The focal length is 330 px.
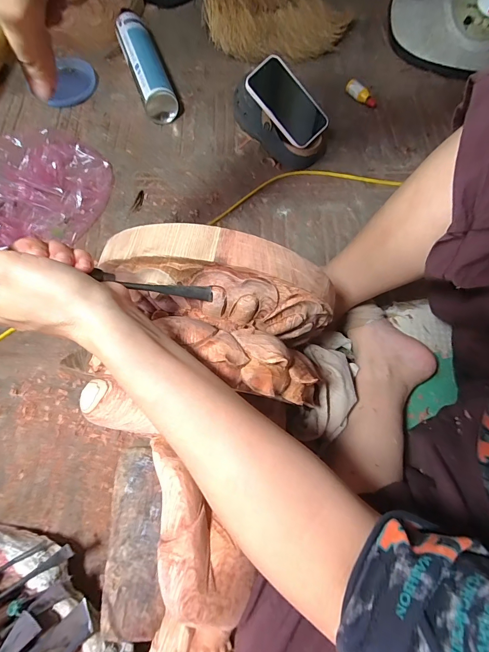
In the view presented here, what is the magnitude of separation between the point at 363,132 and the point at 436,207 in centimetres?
47.5

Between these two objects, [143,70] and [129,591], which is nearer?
[129,591]

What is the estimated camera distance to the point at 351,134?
0.635m

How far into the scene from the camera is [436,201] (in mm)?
260

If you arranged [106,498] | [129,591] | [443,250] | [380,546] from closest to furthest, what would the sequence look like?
[380,546] → [443,250] → [129,591] → [106,498]

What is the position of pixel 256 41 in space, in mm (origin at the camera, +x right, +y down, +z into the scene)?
(23, -584, 657)

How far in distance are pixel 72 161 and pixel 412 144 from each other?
63.6 cm

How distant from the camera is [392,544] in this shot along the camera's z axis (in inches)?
7.25

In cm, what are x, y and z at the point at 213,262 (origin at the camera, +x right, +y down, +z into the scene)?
(-2.4, -5.0, 25.2)

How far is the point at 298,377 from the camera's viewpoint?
287mm

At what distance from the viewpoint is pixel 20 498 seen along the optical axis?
41.7 centimetres

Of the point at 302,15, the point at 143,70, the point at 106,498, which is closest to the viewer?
the point at 106,498

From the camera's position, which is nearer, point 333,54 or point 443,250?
point 443,250

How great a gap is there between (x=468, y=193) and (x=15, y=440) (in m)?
0.567

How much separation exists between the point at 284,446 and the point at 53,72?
0.261 meters

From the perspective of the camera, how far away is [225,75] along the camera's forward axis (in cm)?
68.3

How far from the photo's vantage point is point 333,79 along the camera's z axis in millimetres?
690

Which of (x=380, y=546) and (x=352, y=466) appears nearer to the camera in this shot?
(x=380, y=546)

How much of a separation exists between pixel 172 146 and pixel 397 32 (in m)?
0.542

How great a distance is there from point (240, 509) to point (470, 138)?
0.856ft

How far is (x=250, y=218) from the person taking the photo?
571 mm

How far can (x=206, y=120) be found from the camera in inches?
25.15

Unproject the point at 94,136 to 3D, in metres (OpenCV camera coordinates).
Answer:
(-0.294, -0.372, 0.621)
